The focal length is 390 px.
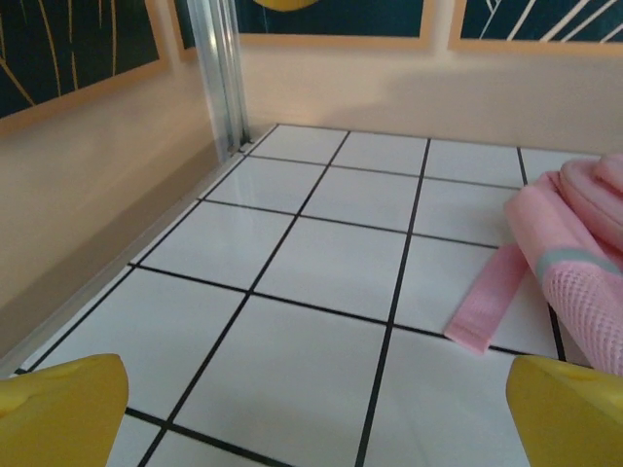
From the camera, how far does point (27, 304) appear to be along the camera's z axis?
0.299m

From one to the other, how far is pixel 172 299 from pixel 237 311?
49 millimetres

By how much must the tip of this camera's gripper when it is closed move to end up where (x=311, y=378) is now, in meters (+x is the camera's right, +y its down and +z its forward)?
(-0.001, 0.047, 0.125)

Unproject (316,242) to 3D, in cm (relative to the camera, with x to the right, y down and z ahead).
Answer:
(0.6, 0.6, 31.7)

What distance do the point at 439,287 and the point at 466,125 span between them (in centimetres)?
25.9

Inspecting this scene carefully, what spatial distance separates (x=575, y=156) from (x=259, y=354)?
404 millimetres

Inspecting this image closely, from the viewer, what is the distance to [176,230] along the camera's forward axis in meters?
0.341

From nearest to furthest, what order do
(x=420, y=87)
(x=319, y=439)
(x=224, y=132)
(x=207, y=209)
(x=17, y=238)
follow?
(x=319, y=439), (x=17, y=238), (x=207, y=209), (x=420, y=87), (x=224, y=132)

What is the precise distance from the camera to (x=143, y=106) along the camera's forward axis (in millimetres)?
389

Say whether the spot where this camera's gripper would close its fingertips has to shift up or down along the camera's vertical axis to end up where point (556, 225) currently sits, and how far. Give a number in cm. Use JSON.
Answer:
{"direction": "up", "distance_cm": 4.0}

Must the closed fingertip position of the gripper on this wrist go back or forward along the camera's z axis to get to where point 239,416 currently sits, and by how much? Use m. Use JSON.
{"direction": "forward", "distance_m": 0.109}

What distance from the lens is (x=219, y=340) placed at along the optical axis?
9.61 inches

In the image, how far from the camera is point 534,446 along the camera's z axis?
0.276 feet

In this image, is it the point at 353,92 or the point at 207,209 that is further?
the point at 353,92

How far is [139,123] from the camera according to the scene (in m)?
0.388

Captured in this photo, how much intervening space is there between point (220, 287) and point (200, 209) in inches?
4.42

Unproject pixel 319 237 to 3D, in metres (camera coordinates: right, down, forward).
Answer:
(0.008, 0.002, 0.323)

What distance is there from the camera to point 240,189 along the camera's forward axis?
0.392 metres

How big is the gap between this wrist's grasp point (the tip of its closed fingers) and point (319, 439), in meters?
0.119

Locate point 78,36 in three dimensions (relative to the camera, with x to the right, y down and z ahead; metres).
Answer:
(-0.189, -0.163, 0.311)

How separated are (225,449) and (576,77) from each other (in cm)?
45.5

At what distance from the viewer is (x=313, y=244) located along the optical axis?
0.316 metres

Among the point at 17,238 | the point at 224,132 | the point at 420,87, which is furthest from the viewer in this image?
the point at 224,132

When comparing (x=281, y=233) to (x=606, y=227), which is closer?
(x=606, y=227)

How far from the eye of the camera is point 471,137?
454 mm

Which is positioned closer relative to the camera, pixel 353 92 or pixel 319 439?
pixel 319 439

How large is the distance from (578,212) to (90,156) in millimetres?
383
